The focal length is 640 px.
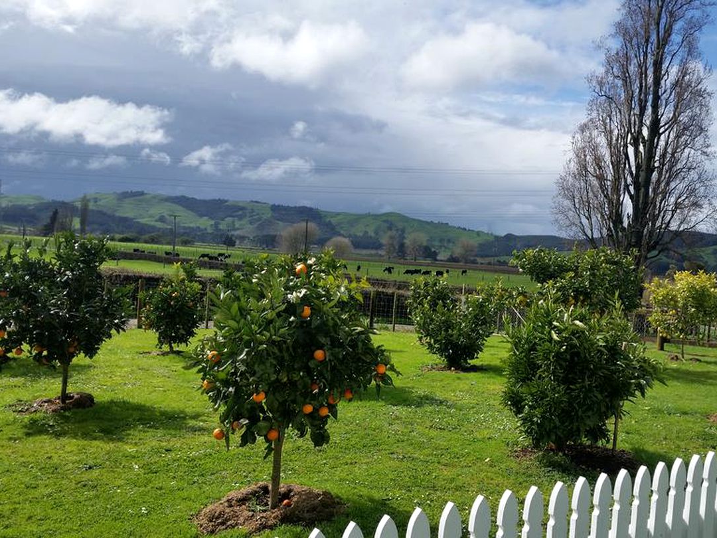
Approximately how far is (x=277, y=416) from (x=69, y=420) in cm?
541

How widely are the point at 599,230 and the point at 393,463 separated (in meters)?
25.2

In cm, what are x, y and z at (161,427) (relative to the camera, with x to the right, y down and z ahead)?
(-282, 228, 939)

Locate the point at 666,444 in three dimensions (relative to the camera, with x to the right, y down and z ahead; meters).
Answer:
(4.45, 2.53, 8.92)

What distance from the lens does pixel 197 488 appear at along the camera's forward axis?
684 cm

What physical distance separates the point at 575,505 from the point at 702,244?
3181cm

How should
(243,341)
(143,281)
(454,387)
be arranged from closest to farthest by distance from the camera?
(243,341) < (454,387) < (143,281)

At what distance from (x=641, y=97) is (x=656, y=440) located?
22373 millimetres

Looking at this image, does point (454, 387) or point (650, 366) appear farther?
point (454, 387)

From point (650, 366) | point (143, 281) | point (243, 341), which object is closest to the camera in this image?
point (243, 341)

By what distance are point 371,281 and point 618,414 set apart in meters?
35.8

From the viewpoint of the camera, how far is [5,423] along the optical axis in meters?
9.32

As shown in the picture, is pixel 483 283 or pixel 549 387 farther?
pixel 483 283

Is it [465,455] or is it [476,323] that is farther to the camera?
[476,323]

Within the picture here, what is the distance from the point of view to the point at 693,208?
1110 inches

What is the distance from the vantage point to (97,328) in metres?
9.45

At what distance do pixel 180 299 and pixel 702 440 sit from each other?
1248 centimetres

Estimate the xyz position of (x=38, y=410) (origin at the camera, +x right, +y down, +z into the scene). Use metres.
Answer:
(-4.76, 2.12, 9.85)

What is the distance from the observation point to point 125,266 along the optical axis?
53.4 metres

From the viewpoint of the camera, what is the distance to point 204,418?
994cm

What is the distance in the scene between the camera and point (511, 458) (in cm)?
806

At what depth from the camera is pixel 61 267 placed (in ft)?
31.6

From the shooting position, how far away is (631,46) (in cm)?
2747
